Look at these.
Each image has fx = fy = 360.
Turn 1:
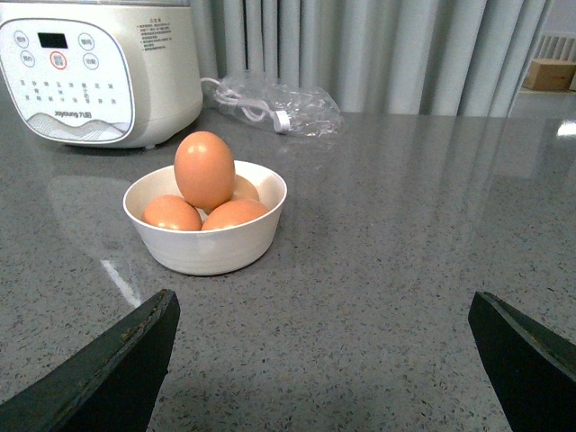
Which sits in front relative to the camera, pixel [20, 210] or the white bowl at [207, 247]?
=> the white bowl at [207, 247]
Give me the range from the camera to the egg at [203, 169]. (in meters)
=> 0.243m
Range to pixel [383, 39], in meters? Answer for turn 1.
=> 0.632m
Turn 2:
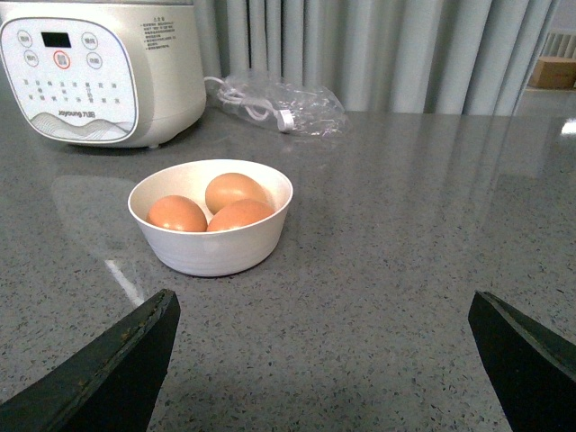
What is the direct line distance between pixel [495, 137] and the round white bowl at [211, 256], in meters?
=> 0.493m
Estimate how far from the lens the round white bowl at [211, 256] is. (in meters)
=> 0.232m
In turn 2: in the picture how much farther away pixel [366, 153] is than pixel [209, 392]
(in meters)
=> 0.291m
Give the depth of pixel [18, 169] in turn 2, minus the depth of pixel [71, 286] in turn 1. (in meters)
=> 0.161m
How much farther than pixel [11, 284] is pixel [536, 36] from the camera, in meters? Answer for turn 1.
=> 0.350m
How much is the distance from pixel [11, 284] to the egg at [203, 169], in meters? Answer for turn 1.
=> 0.155m
